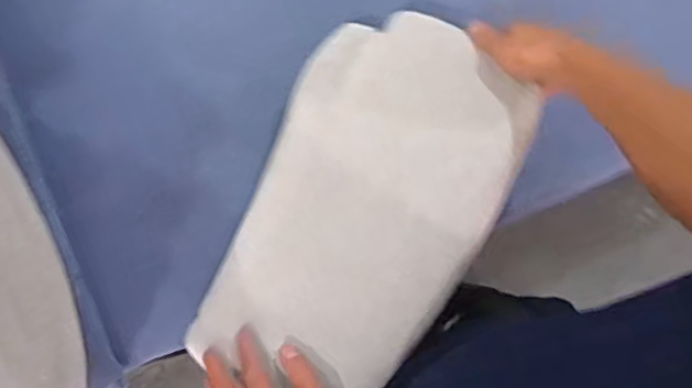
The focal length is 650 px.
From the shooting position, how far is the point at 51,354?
0.56 m

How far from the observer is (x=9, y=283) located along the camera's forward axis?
0.54 meters

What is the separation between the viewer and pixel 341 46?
28.70 inches

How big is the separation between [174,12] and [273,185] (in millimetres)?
333

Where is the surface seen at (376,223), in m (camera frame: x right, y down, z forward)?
(0.031, 0.030, 0.664)

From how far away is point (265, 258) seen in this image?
0.67 metres

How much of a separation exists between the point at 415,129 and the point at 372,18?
31.2 cm

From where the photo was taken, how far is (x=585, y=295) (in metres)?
1.52

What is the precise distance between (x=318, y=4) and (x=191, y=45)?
0.18 m

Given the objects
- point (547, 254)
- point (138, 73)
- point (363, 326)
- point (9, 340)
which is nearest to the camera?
point (9, 340)

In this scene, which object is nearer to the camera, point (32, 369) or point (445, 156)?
point (32, 369)

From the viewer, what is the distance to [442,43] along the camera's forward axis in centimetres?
71.7

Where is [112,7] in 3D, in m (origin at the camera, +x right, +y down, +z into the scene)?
(-0.302, -0.242, 0.832)

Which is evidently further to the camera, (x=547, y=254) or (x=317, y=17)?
(x=547, y=254)

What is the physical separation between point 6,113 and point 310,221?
375 mm

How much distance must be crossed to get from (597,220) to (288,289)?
983 mm

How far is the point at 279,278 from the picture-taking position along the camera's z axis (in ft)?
2.19

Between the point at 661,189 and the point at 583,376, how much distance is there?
15.1 centimetres

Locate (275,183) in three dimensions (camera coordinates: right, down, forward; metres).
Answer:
(-0.074, -0.011, 0.678)

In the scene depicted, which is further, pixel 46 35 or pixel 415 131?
pixel 46 35

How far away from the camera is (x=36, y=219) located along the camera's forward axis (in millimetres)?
647

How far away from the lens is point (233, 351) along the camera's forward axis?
64.3 cm

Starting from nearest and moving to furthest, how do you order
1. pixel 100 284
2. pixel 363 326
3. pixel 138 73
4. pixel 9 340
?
pixel 9 340
pixel 363 326
pixel 100 284
pixel 138 73
